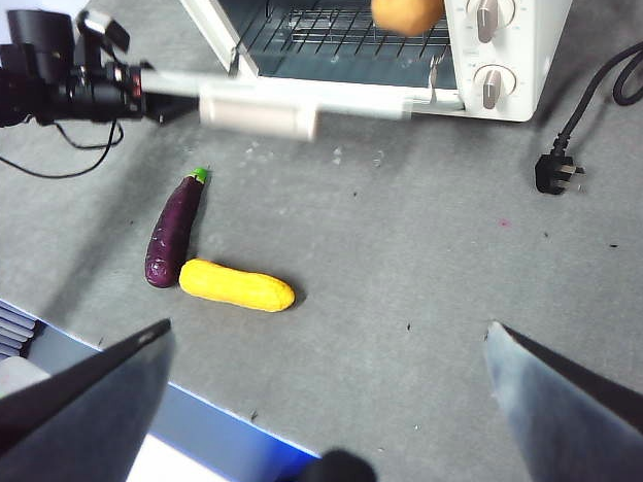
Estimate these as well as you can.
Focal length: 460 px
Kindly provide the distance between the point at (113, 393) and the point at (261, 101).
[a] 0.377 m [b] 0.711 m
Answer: a
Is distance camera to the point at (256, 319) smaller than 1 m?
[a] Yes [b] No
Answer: a
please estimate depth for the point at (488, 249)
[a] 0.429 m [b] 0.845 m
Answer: a
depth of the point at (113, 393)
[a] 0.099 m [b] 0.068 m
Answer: a
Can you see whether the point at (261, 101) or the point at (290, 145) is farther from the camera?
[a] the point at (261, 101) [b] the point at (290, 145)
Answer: b
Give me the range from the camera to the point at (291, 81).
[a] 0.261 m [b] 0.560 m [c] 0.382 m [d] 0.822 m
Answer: b
